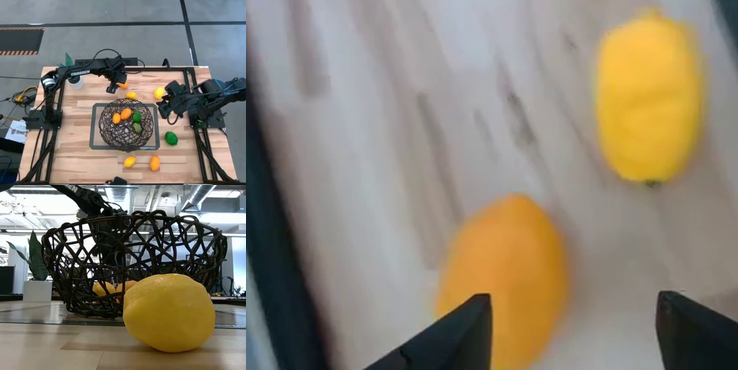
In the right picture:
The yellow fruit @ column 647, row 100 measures 42 millimetres across.
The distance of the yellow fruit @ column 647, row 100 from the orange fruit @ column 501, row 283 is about 89 millimetres.
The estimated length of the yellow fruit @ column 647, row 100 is 65 millimetres.
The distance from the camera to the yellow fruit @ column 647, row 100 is 165 millimetres.
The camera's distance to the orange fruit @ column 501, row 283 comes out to 169 millimetres.
